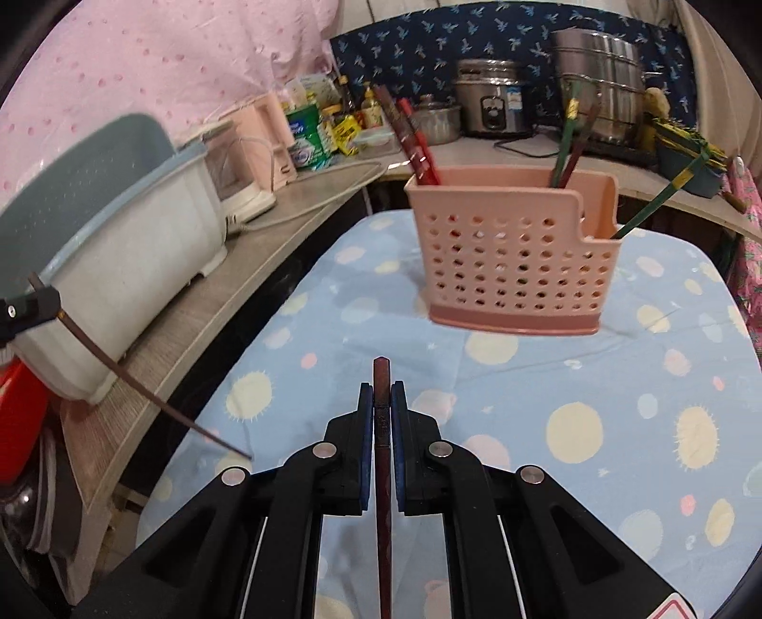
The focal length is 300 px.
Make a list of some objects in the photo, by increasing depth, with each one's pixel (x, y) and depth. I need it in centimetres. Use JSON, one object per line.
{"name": "green chopstick", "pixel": [572, 107], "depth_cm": 16.0}
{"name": "pink plastic basket", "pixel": [503, 250], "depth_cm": 22.1}
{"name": "silver rice cooker", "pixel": [490, 93], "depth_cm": 59.9}
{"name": "silver cooking pot", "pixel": [440, 123], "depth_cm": 68.9}
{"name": "sauce bottle", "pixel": [349, 107], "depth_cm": 82.6}
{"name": "yellow seasoning packet", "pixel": [345, 132], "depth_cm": 84.5}
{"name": "sauce bottle", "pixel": [374, 116], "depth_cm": 85.5}

